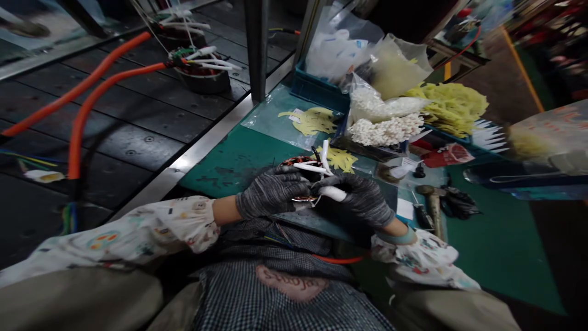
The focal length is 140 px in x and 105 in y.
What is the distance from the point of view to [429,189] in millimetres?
398

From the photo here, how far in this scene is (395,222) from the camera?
0.23 m

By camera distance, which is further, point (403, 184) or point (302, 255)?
point (403, 184)

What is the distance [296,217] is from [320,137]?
11.34 inches

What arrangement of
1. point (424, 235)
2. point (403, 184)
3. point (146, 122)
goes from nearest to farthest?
1. point (424, 235)
2. point (146, 122)
3. point (403, 184)

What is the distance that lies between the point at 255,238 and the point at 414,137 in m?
0.61

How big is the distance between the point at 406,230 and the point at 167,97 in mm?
633

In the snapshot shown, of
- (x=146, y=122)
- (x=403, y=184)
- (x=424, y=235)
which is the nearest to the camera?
(x=424, y=235)

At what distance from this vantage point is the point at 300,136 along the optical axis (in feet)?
1.31

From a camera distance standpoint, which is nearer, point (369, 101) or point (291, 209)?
point (291, 209)

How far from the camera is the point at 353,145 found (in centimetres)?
40.4

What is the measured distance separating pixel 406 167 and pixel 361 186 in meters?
0.26

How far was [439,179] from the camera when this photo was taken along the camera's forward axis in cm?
46.5

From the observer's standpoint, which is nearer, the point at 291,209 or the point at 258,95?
the point at 291,209

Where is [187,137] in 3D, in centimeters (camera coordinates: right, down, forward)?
(-24.5, -8.9, 33.8)

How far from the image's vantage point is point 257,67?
12.07 inches

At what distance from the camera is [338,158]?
395 millimetres

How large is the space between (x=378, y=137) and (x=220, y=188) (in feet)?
1.19

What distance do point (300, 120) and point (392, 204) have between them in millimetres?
399

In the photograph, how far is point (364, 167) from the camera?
16.27 inches

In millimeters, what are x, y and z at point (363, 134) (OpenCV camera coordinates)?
(149, -87, 297)

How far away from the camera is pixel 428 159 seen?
1.553 ft

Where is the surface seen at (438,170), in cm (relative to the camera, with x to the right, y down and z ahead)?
(49.6, 1.9, 48.8)
